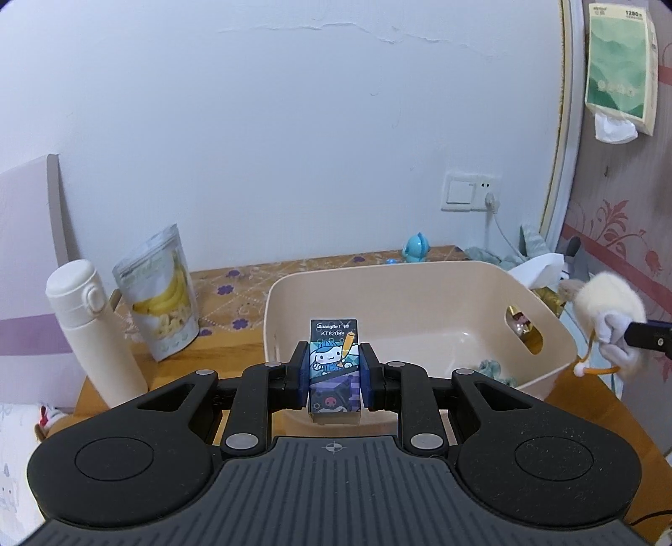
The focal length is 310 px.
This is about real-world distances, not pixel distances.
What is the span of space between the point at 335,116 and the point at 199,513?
1.883 ft

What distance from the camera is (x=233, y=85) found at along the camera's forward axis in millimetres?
436

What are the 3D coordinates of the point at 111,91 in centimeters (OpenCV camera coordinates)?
(-38.4, -31.8, 36.6)

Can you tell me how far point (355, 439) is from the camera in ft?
0.205

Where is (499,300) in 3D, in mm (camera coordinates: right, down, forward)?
(219, 32, 376)

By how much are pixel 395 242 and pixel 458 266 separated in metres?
0.300

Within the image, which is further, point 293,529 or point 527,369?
point 527,369

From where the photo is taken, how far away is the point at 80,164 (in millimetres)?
407

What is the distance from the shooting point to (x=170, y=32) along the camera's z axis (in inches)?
13.76

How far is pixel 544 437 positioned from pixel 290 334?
33.8 cm

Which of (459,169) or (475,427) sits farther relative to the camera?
(459,169)

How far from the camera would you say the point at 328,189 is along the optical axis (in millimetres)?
578

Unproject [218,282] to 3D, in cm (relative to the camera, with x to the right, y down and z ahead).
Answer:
(-21.4, 1.1, 55.2)

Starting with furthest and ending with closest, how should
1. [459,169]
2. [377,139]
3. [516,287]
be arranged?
[459,169]
[377,139]
[516,287]

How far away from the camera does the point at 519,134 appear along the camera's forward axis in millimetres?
619

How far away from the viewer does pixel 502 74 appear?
0.530 m

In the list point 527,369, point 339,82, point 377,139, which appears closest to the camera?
point 527,369

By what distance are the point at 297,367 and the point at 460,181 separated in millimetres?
654

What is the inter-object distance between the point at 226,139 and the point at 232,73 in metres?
0.119

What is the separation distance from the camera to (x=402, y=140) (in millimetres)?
564

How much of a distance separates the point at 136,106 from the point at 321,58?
13.02 inches

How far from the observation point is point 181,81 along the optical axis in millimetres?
404

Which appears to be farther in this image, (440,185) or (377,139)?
(440,185)
